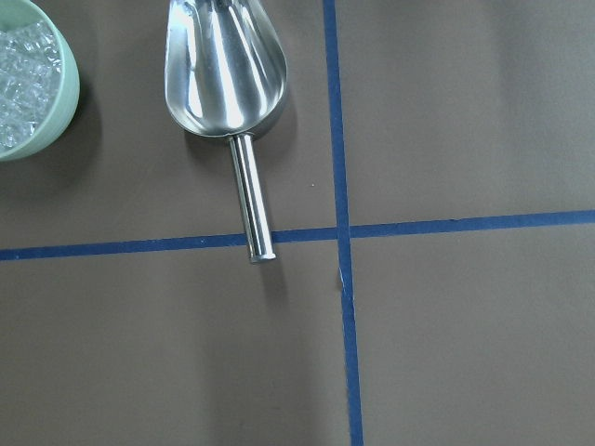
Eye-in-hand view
what depth is the metal scoop located at (225, 75) at
A) 168 cm B) 99 cm C) 34 cm D) 58 cm
C) 34 cm
Is the spot at pixel (98, 152) more than 61 cm from where the picture was taken?
A) No B) Yes
A) No
Checking: how far is the spot at pixel (534, 115) from my camera right now?
A) 34 cm B) 62 cm
A) 34 cm
Any idea how far the metal scoop located at (225, 75) is from the spot at pixel (92, 96)?
A) 13 cm B) 24 cm C) 45 cm
A) 13 cm
Please report the distance between the lens and the spot at pixel (444, 156).
A) 34 cm B) 20 cm C) 12 cm D) 58 cm
A) 34 cm
